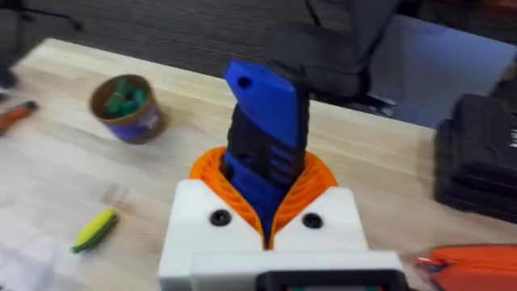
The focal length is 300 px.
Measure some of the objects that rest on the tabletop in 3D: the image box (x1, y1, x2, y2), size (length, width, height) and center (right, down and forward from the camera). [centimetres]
yellow green marker: [71, 209, 119, 253]; [8.9, 2.6, 3.1]; [-30.2, 16.1, 55.7] cm
cardboard container: [90, 75, 166, 144]; [14.3, 12.1, 9.2]; [-29.4, -7.3, 68.2] cm

